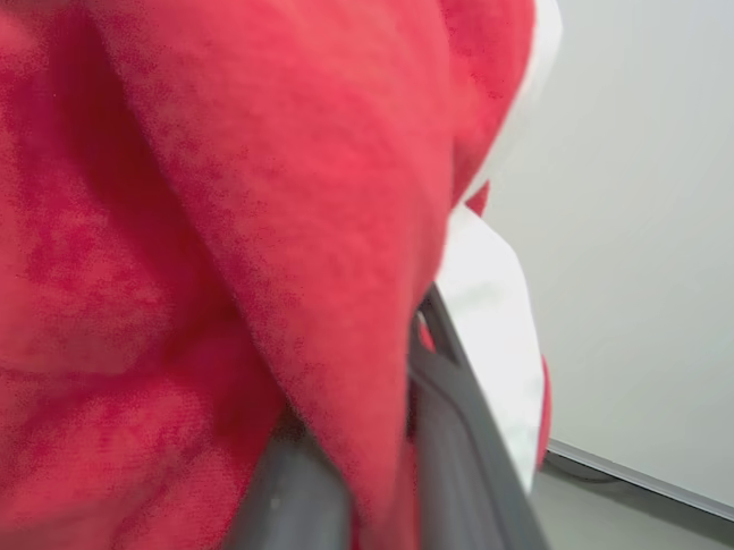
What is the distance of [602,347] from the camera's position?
24.12 inches

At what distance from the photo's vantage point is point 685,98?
0.472m

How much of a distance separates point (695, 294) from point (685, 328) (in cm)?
4.1

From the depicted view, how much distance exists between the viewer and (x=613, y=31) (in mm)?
476

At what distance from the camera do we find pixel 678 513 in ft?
2.342

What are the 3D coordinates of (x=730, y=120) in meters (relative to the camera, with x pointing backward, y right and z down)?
(-0.465, 0.318, -0.135)

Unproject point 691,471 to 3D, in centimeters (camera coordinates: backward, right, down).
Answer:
(-63.1, 37.5, 22.8)

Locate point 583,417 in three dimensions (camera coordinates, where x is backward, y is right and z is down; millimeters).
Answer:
(-664, 259, 172)

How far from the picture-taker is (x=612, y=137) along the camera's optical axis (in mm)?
514

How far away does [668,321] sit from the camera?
1.862 ft

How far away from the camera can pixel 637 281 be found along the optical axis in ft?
1.853

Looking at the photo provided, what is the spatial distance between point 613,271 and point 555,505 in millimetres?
330

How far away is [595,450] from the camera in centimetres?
67.8

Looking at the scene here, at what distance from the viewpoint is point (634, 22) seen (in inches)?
18.32

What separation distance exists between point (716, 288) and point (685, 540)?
35.4cm
